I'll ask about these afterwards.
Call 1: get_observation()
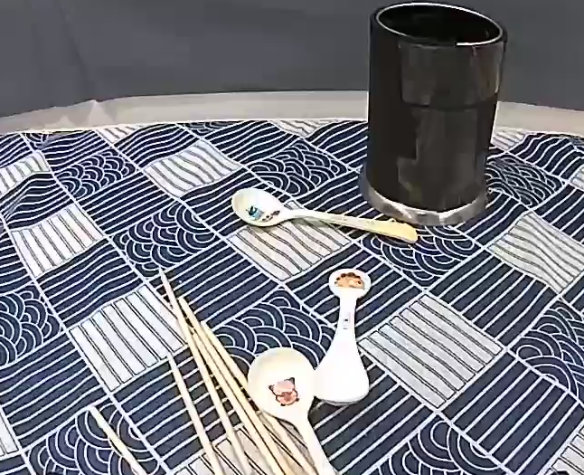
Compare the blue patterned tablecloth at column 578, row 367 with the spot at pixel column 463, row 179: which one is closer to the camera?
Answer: the blue patterned tablecloth at column 578, row 367
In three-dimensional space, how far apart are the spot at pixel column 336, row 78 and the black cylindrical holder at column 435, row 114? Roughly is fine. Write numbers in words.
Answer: two hundred fifty-two millimetres
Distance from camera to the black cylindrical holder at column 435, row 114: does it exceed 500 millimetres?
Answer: no
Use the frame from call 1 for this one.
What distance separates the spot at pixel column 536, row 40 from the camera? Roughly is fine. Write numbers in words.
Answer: five hundred fifty-four millimetres
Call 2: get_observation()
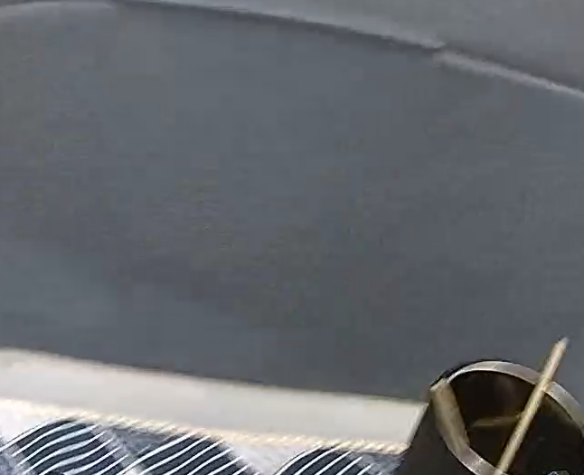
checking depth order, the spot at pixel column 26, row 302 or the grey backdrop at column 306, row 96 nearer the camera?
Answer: the grey backdrop at column 306, row 96
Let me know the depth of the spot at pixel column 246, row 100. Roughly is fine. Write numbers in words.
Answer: three hundred sixty-five millimetres
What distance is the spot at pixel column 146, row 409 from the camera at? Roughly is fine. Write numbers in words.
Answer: four hundred fifty millimetres
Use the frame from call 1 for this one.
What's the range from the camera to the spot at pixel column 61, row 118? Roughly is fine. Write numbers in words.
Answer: seven hundred two millimetres
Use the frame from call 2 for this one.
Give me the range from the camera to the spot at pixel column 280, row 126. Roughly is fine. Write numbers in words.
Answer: three hundred seventy-four millimetres
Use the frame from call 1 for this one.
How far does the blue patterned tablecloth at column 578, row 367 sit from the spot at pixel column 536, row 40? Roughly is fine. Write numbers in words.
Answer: three hundred eighty-three millimetres
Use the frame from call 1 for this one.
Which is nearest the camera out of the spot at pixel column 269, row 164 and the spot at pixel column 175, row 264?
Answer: the spot at pixel column 175, row 264
